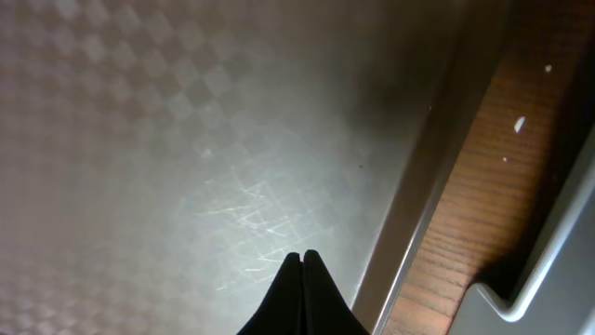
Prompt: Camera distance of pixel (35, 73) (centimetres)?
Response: 17

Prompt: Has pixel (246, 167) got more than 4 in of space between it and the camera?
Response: yep

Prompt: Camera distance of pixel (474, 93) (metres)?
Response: 0.13

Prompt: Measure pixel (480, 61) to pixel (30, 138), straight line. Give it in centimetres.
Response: 24

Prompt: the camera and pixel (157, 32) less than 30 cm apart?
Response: yep

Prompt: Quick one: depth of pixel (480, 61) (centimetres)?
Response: 13

